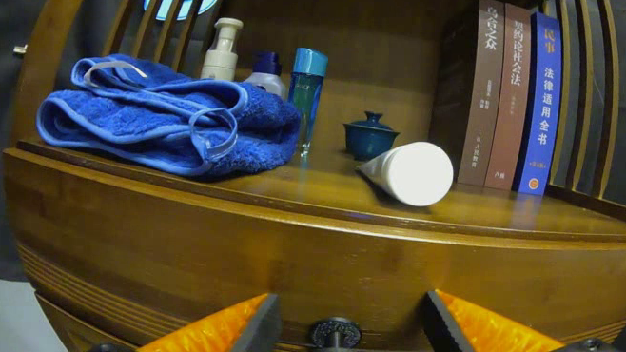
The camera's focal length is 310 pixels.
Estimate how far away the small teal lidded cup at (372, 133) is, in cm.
39.4
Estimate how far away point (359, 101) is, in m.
0.475
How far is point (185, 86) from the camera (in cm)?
17.9
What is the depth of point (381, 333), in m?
0.137
